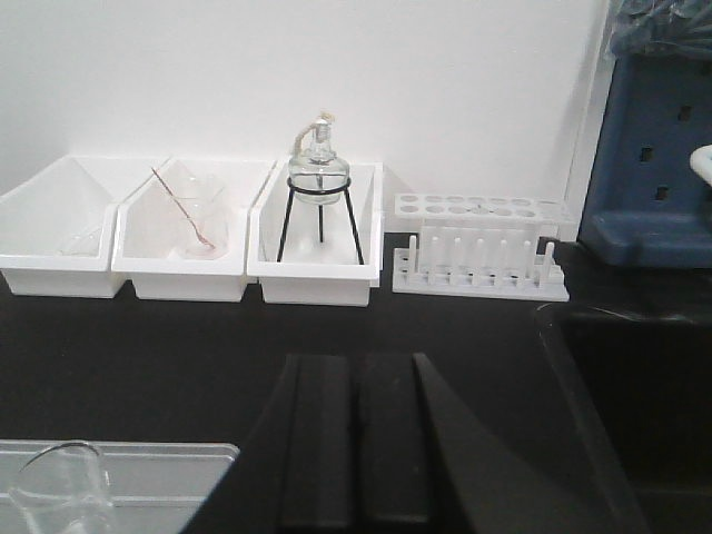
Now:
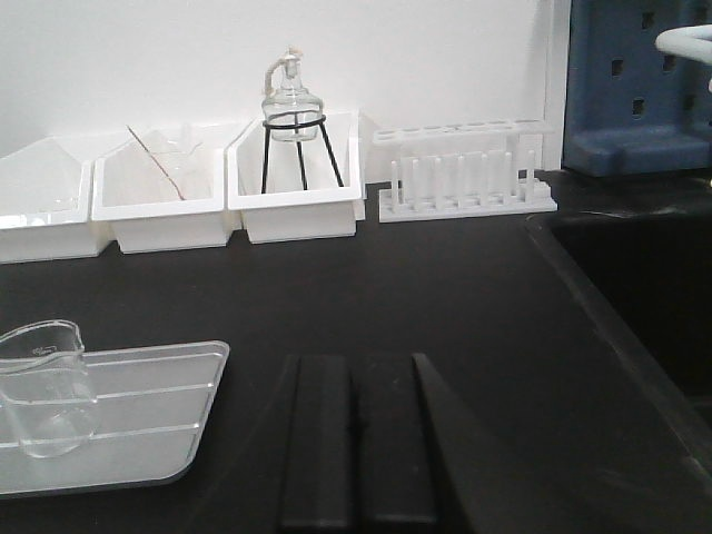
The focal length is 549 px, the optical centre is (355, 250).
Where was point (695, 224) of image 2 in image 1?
[701, 335]
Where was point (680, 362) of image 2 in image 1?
[666, 455]
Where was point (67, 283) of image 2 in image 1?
[83, 331]
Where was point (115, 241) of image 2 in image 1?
[130, 281]
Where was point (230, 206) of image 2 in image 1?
[249, 272]
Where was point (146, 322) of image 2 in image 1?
[160, 398]
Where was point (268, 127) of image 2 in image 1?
[293, 188]
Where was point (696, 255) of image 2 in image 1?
[698, 363]
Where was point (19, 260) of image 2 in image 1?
[36, 295]
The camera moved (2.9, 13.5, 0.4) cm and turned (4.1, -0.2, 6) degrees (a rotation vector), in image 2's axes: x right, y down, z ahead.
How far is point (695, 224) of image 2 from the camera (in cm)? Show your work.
In image 1: (701, 335)
Lens distortion: small
With the camera's turn undone = (701, 335) rotated by (-4.1, 0.2, -6) degrees = (717, 338)
Shift in y = 338 - 224 = 114 px
Pixels from centre = 338 - 250 = 88 px
Depth = (focal length * move down - pixels from centre * move ahead) / shift = (549 * 13.5 - 88 * 0.4) / 114 = (7411.5 - 35.2) / 114 = 7376.3 / 114 = 64.7 cm
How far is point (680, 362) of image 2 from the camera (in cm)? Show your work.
In image 1: (666, 455)
Lens distortion: small
With the camera's turn undone = (666, 455) rotated by (-4.1, 0.2, -6) degrees = (700, 466)
Shift in y = 466 - 362 = 104 px
Pixels from centre = 466 - 250 = 216 px
Depth = (focal length * move down - pixels from centre * move ahead) / shift = (549 * 13.5 - 216 * 0.4) / 104 = (7411.5 - 86.4) / 104 = 7325.1 / 104 = 70.4 cm
